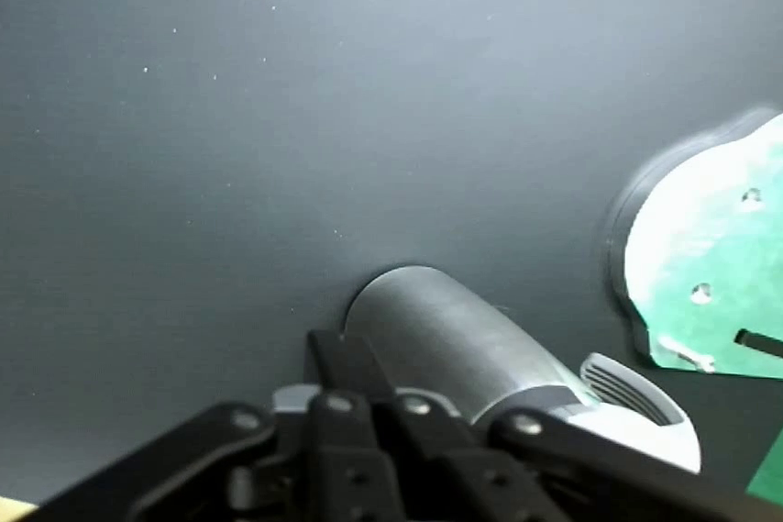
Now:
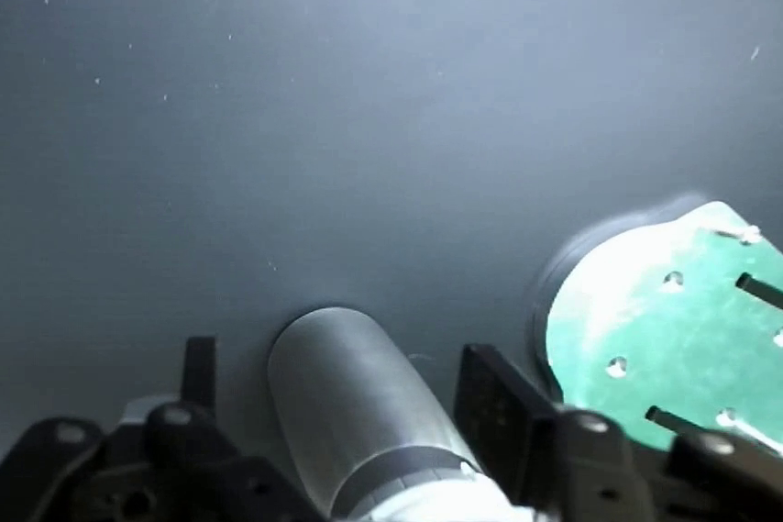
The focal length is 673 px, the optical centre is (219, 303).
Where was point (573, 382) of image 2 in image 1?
[657, 314]
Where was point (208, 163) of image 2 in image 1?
[264, 137]
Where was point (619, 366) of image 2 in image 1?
[703, 292]
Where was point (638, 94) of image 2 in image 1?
[695, 11]
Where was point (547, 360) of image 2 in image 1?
[628, 295]
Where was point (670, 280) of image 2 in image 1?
[748, 198]
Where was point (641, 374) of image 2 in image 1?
[726, 298]
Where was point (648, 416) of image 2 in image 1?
[738, 340]
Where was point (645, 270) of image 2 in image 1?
[720, 191]
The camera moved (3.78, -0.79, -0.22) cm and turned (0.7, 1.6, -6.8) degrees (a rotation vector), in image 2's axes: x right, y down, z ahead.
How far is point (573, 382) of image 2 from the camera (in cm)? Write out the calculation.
Same point in image 1: (657, 314)
Lens distortion: small
Without the rotation = (657, 314) rotated by (-0.7, -1.6, 6.8) degrees = (626, 372)
Disparity in x = 626 - 573 = 53 px
Pixels from centre = 626 - 219 = 407 px
Depth = (focal length * move right - pixels from centre * move ahead) / disparity = (673 * 3.78 - 407 * (-0.22)) / 53 = (2543.94 - (-89.54)) / 53 = 2633.48 / 53 = 49.7 cm
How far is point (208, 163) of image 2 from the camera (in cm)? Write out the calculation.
Same point in image 1: (264, 137)
Lens distortion: small
Without the rotation = (264, 137) rotated by (-0.7, -1.6, 6.8) degrees = (264, 151)
Disparity in x = 264 - 208 = 56 px
Pixels from centre = 264 - 219 = 45 px
Depth = (focal length * move right - pixels from centre * move ahead) / disparity = (673 * 3.78 - 45 * (-0.22)) / 56 = (2543.94 - (-9.9)) / 56 = 2553.84 / 56 = 45.6 cm
